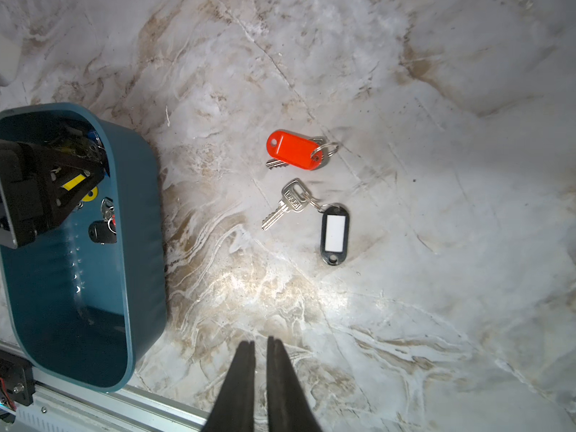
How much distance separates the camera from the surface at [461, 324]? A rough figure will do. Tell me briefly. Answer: I'd estimate 21 cm.
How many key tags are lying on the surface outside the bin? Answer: Two key tags are lying outside the bin.
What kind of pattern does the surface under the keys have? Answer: It has a marble-like pattern with brown and grey veins on a pale background.
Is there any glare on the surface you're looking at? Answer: Yes, there is a bright spot of reflected light on the surface.
